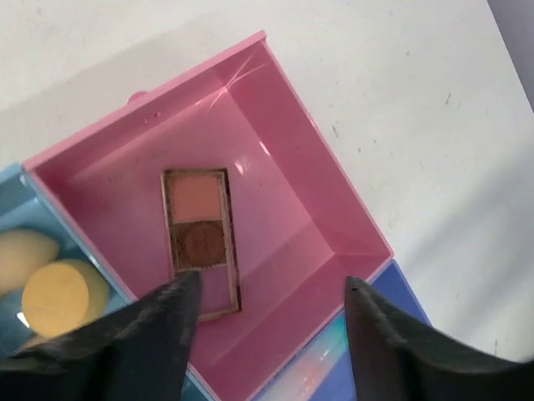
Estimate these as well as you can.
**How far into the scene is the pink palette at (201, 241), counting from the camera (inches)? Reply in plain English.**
Its depth is about 11.2 inches.

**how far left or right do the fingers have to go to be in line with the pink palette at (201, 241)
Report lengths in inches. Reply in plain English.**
Probably 2.1 inches to the left.

